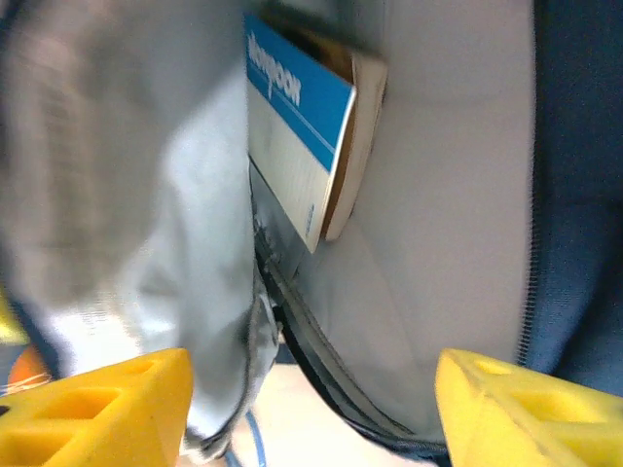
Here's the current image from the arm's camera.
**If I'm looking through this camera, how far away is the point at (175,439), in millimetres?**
85 mm

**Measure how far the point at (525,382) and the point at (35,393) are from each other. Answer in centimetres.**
9.1 cm

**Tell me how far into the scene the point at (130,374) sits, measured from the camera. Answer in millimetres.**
78 mm

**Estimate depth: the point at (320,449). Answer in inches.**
15.4 in

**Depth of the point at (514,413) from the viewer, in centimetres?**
6.2 cm

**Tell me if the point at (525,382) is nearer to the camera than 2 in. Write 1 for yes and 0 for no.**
0

